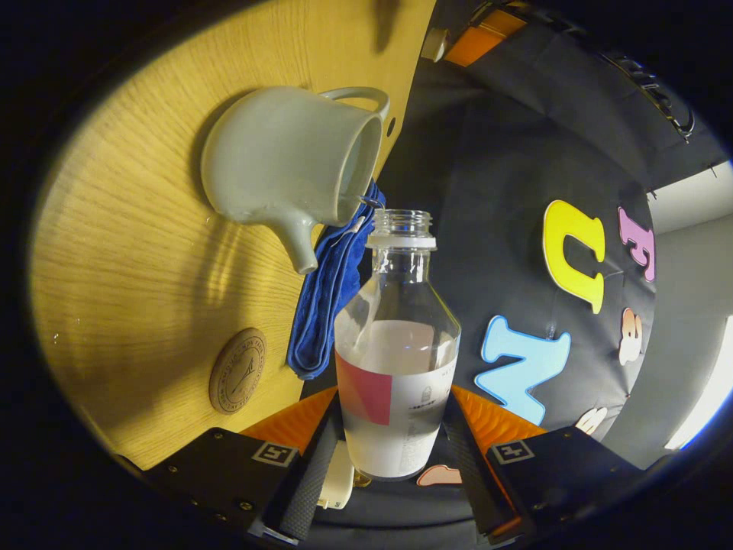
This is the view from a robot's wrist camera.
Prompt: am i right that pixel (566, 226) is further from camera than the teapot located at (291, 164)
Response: Yes

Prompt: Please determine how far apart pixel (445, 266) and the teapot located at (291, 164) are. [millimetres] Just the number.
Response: 493

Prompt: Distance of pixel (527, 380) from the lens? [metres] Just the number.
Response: 0.45

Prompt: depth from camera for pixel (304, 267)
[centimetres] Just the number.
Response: 8

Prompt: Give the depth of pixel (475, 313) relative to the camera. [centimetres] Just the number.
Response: 49

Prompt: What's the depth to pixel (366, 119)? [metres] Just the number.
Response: 0.07

